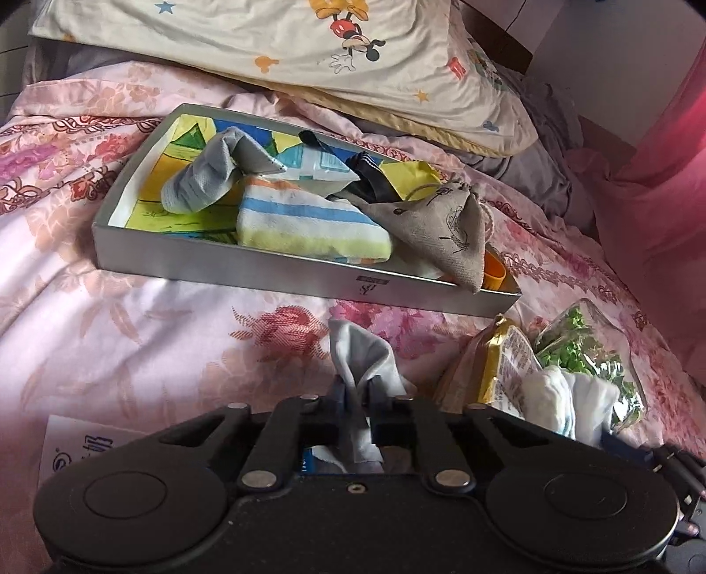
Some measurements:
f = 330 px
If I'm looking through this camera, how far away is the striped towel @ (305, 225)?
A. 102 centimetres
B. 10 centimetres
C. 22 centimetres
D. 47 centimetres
C. 22 centimetres

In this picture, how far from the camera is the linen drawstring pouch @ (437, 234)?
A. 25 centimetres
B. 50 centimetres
A. 25 centimetres

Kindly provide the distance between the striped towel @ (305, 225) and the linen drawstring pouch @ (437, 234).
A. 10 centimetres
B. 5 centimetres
A. 10 centimetres

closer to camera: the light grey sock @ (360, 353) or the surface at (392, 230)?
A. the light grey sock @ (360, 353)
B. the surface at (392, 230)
A. the light grey sock @ (360, 353)

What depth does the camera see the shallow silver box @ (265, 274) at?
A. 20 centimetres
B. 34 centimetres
A. 20 centimetres

